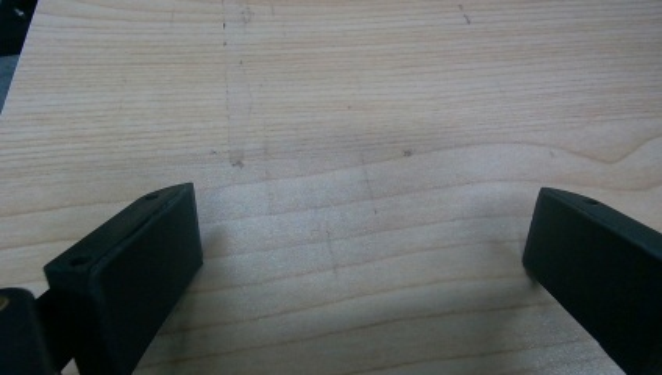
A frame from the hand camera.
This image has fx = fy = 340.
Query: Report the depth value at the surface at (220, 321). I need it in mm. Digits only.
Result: 92
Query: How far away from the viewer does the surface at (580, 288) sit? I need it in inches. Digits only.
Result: 2.9
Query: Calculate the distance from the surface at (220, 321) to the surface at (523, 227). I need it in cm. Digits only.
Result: 9.3
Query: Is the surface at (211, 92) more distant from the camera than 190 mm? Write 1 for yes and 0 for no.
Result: 0
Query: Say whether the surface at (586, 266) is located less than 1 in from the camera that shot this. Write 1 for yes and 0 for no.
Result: 0
